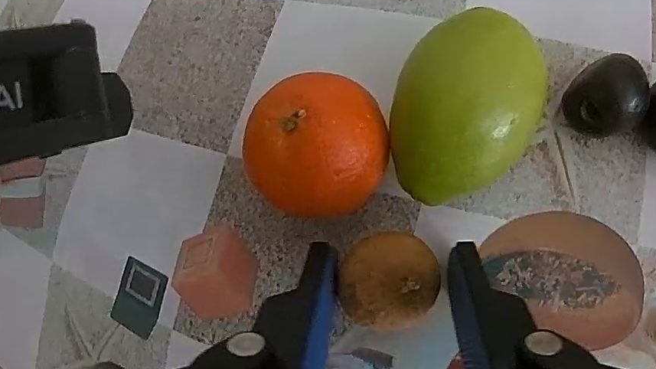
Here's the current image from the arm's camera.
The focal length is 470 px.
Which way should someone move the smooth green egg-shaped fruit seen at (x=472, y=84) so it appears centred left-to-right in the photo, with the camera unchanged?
left
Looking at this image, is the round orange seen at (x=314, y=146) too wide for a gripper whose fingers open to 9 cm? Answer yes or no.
no
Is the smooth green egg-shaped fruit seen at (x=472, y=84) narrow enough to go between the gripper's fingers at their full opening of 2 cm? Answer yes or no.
no
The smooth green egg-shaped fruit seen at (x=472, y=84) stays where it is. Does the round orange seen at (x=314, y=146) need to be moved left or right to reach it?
right
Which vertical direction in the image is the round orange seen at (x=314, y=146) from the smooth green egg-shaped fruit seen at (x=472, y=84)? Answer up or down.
down
